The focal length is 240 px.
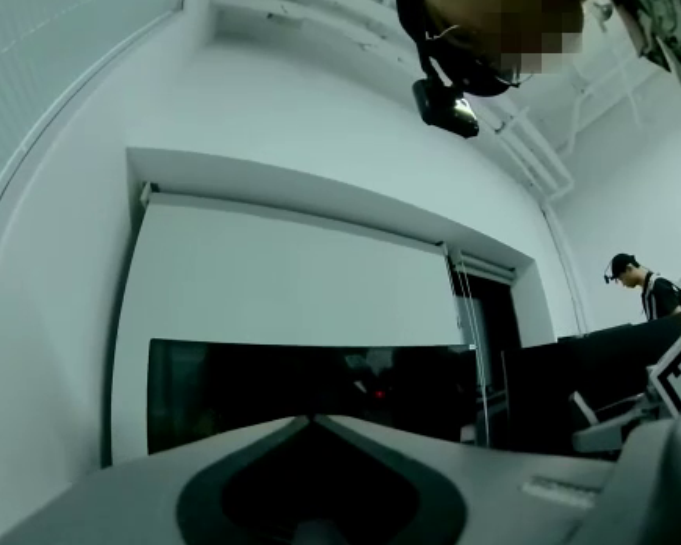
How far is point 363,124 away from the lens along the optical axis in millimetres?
1048

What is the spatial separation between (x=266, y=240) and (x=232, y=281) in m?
0.18

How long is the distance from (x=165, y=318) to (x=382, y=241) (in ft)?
2.70

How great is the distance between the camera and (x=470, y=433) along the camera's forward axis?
41.4cm

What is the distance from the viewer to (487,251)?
1293mm

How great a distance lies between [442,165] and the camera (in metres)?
1.25

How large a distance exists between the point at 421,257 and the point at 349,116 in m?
0.72

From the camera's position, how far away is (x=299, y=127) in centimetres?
82.2

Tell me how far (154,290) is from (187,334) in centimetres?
15.5

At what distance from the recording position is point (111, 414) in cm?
34.1

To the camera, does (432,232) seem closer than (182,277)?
No

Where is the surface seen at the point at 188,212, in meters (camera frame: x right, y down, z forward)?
(-0.468, -0.204, 0.648)

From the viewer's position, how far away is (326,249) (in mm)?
830

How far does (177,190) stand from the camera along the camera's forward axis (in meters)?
0.66

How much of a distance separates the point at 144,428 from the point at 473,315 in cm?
174.1

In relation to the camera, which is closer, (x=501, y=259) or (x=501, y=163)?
(x=501, y=259)

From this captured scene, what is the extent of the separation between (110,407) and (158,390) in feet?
1.80

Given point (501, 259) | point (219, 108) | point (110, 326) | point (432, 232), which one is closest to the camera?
point (110, 326)

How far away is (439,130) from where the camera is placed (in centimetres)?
153.0

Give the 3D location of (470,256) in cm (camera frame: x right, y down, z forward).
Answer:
(74.1, -10.5, 130.7)

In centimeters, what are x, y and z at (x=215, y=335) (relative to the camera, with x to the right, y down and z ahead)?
(-32.6, 16.3, 54.6)

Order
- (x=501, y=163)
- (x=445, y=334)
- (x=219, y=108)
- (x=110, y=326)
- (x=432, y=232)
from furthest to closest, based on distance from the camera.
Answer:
(x=501, y=163) > (x=432, y=232) > (x=445, y=334) > (x=219, y=108) > (x=110, y=326)

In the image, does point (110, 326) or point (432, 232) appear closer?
point (110, 326)
